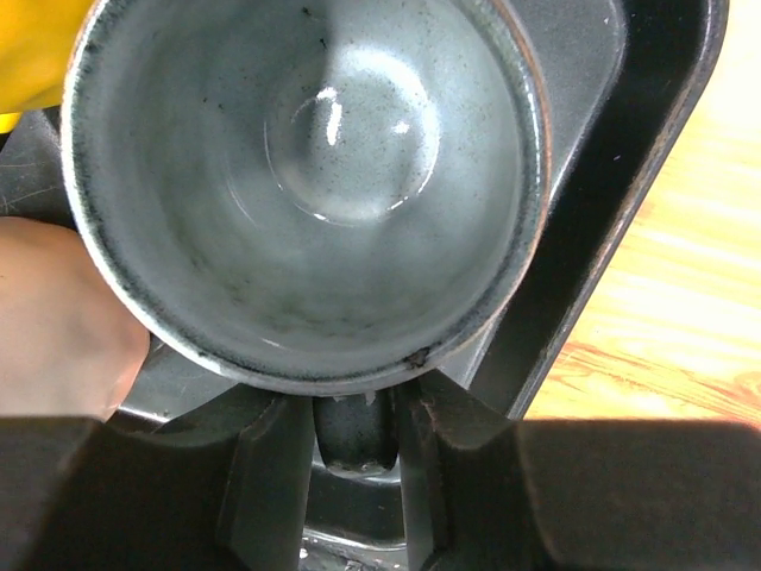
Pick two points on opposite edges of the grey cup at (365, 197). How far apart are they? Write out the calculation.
True size ≈ 8.3 cm
Edges: (69, 197), (546, 197)
Apparent size = 546 - 69 = 477 px
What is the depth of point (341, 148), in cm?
12.6
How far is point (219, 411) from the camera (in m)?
0.082
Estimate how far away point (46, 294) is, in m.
0.136
